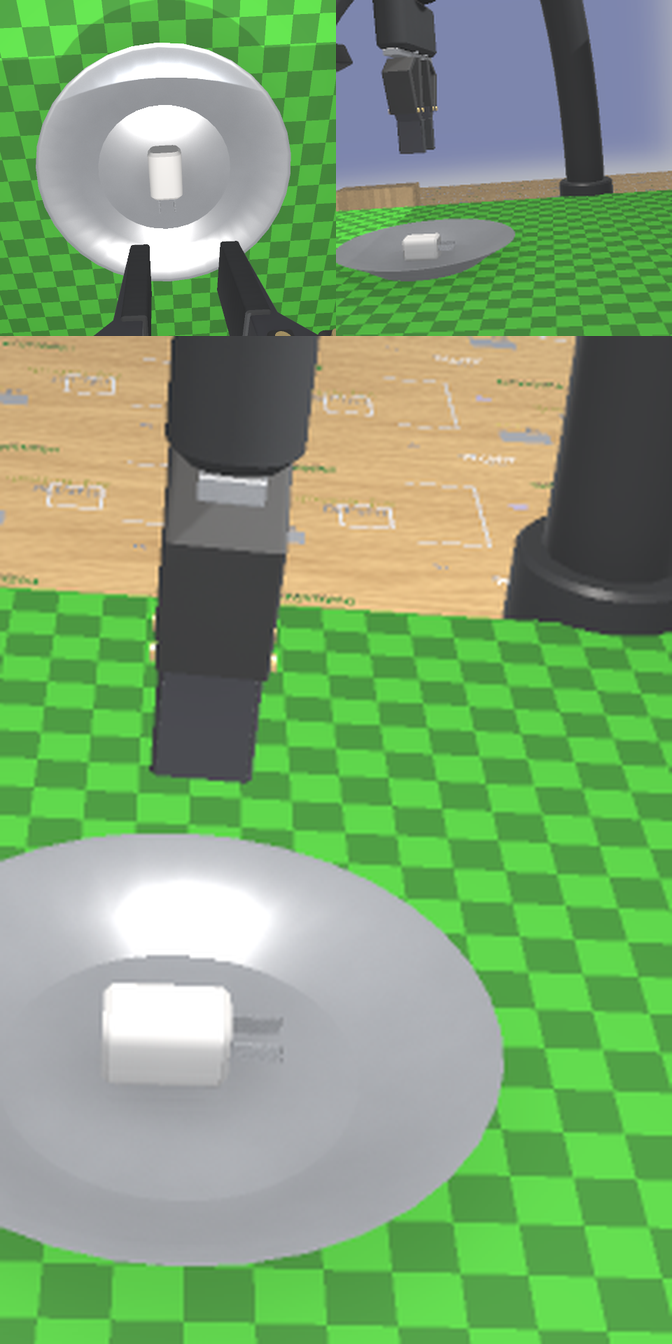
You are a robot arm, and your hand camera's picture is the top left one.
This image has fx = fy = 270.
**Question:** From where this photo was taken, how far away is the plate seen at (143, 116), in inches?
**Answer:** 8.1 in

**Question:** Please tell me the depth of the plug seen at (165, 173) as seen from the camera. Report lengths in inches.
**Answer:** 7.7 in

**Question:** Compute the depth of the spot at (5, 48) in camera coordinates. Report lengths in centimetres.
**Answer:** 19.0 cm

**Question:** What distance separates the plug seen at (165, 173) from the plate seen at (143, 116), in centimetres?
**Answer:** 4.8 cm

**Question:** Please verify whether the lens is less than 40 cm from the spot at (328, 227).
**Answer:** yes

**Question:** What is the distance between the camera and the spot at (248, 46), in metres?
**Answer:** 0.195 m

